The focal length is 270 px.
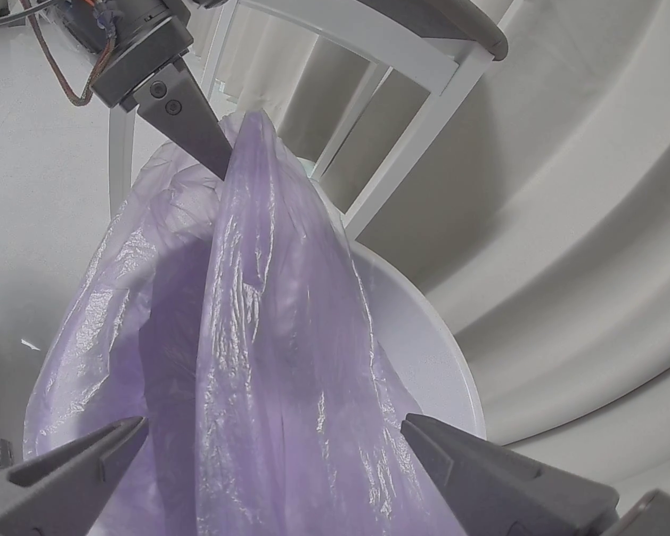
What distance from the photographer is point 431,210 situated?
0.434 metres

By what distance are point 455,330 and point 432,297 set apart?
79mm

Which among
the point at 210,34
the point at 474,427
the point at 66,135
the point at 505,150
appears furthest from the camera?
the point at 210,34

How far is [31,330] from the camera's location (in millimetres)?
198

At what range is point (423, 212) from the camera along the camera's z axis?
1.443 feet

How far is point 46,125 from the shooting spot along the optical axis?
0.394m

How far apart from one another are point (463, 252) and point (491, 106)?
0.215m

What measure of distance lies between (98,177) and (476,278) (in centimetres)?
68.0

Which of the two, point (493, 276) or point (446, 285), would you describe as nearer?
point (493, 276)

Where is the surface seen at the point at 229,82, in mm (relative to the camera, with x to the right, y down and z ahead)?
(-348, -684, 844)

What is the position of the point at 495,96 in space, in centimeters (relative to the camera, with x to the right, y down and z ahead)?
(21.9, -22.1, 31.5)

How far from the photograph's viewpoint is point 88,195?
1.177 feet

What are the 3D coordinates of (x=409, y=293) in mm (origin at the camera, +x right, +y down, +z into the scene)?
(54, 18, 200)

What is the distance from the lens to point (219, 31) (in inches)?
17.64

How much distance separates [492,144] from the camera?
1.154 feet

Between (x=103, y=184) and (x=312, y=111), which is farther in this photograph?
(x=312, y=111)

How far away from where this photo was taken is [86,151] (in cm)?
41.8

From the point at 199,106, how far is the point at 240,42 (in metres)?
0.992

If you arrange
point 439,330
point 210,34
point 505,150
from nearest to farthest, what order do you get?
point 439,330 < point 505,150 < point 210,34

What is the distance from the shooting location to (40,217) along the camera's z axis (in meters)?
0.280

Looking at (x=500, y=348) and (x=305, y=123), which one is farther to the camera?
(x=305, y=123)

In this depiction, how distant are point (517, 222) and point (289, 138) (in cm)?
58.7
